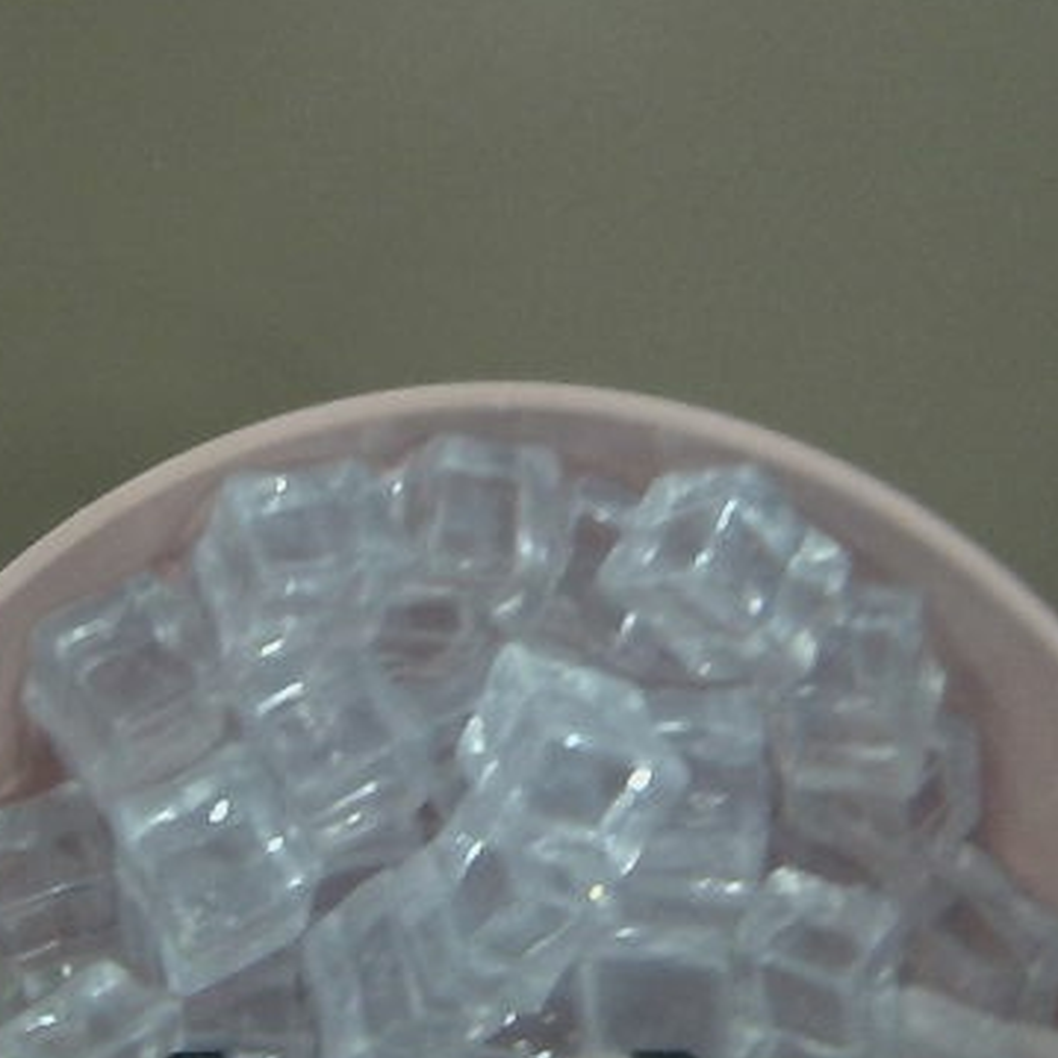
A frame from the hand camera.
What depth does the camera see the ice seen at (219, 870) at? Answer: around 19.9 centimetres
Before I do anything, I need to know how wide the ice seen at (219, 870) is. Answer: around 2.5 centimetres
